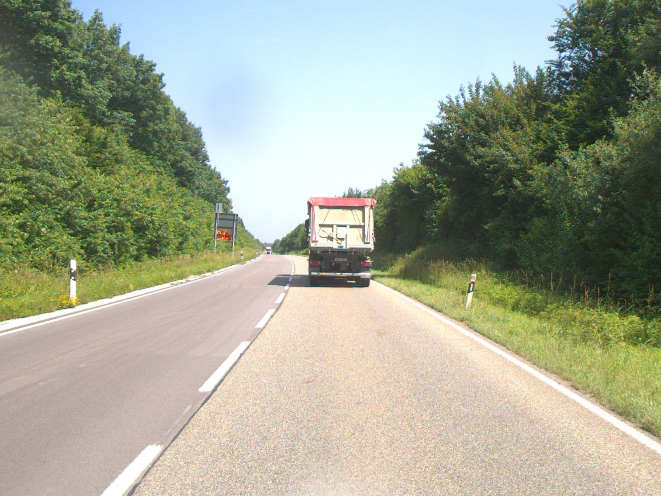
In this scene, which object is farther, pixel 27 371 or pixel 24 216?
pixel 24 216

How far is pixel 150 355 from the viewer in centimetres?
992

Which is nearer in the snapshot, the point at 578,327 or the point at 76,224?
the point at 578,327

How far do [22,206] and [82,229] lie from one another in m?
5.39

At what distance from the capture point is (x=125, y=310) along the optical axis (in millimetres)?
16180

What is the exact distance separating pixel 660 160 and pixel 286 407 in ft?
40.7

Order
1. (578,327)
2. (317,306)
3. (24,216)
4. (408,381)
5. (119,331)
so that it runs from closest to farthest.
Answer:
(408,381) < (578,327) < (119,331) < (317,306) < (24,216)

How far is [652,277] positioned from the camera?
16.8 metres

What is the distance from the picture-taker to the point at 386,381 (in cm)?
815

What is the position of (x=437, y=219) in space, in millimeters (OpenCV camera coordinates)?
(6365, -1626, 41926)

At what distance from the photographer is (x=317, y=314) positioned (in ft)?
53.0

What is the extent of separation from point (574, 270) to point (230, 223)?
169 feet

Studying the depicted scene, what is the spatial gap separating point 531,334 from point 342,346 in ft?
11.4

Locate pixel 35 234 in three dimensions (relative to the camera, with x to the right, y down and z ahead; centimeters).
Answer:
(-1105, -46, 2680)

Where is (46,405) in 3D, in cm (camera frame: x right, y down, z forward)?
(-268, 142, 677)

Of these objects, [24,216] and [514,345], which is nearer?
[514,345]

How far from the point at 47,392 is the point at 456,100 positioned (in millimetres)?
29849

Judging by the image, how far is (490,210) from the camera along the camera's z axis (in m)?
32.6

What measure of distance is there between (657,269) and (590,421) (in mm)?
11755

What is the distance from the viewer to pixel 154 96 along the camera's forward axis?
6404 centimetres

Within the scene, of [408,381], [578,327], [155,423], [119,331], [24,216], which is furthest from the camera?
[24,216]

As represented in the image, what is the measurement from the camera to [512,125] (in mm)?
32057

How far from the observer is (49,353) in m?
9.91
